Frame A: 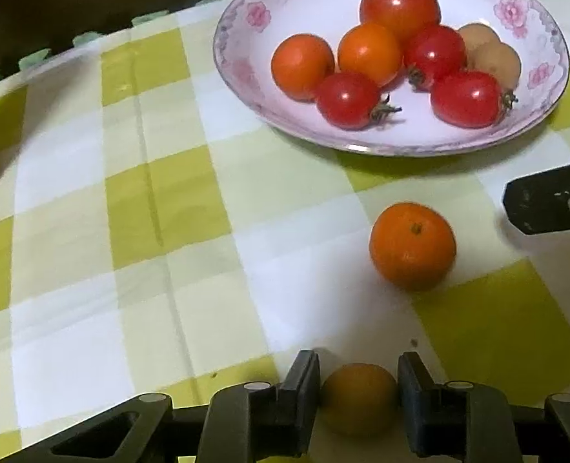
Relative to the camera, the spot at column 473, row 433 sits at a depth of 7.7 centimeters.
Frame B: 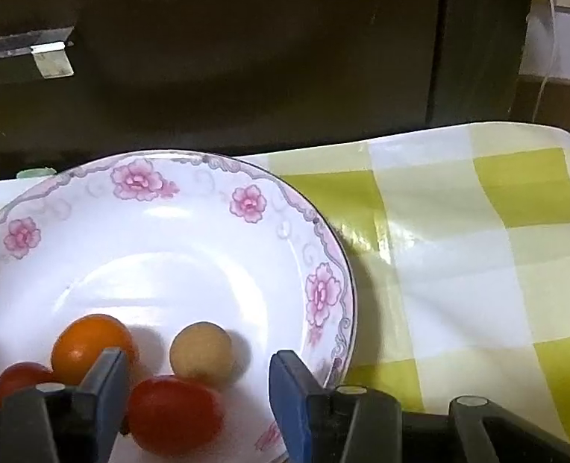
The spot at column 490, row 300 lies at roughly 23.8 centimeters from the camera.
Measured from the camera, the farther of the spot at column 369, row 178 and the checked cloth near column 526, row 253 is the spot at column 369, row 178.
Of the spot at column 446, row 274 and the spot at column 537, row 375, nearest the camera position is the spot at column 537, row 375.
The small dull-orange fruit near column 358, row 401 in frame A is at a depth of 13.9 centimeters.
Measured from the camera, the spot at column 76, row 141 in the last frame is 30.4 centimeters away.
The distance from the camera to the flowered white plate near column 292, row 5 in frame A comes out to 27.0 centimeters.
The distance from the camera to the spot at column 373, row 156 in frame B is 29.8 centimeters.
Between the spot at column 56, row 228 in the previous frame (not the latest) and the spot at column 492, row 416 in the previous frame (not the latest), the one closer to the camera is the spot at column 492, row 416 in the previous frame (not the latest).
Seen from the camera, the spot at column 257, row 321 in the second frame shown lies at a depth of 23.3 centimeters.
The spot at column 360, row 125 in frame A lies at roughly 21.2 centimeters from the camera.
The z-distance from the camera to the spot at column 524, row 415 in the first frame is 8.7 centimeters.
